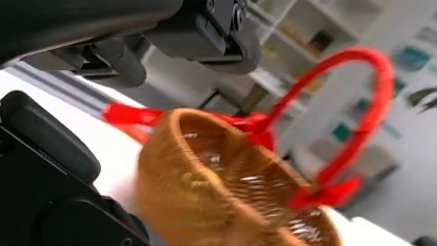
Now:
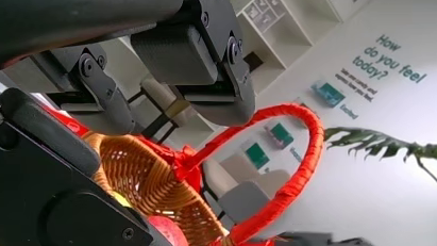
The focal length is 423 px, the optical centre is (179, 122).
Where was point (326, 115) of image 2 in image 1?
[414, 78]
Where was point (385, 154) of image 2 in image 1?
out of view
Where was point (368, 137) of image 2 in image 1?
out of view
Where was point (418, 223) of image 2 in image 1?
out of view
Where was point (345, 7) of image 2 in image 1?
out of view
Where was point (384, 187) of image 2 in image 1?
out of view
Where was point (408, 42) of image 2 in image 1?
out of view
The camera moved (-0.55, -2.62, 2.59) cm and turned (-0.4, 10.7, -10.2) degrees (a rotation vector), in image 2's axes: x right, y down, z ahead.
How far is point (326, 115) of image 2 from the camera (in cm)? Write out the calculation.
In image 1: (414, 78)
Lens distortion: small
Without the rotation = (414, 78) rotated by (0.4, -10.7, 10.2) degrees = (324, 111)
Parallax in y = 111 - 115 = -4 px, too small to triangulate
Depth by eye ≈ 349.2 cm
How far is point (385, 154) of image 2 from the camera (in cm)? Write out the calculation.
In image 1: out of view, so can't triangulate
Depth by eye ≈ 194.4 cm
